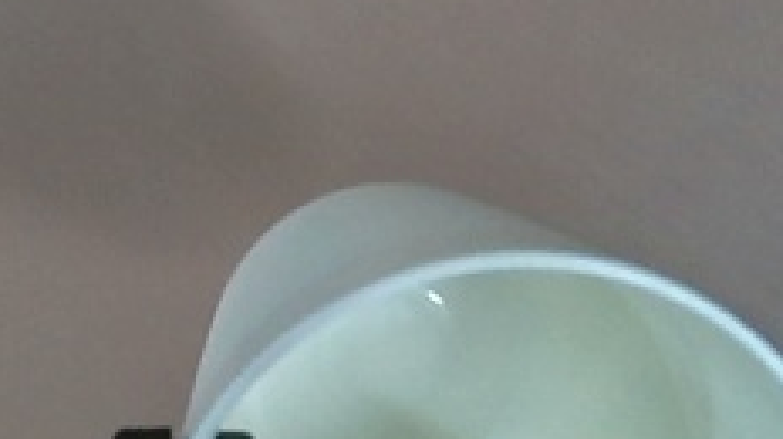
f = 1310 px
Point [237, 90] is 0 mm above the work surface.
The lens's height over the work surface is 300 mm.
